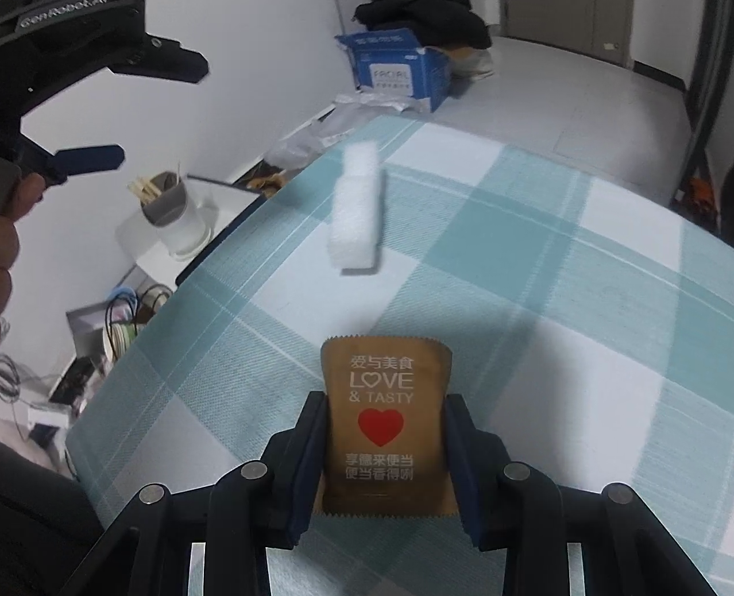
farther of the surface at (512, 467) and the surface at (311, 554):
surface at (311, 554)
which nearer the surface at (389, 231) vs the surface at (262, 594):
surface at (262, 594)
distance from the surface at (262, 594) to the surface at (235, 322) (mm):
172
camera range to the surface at (552, 277) (mm):
175
depth at the surface at (235, 322) (mm):
201
camera depth of the surface at (437, 279) (mm):
190
true distance the surface at (437, 279) to the surface at (512, 467) (mm):
128
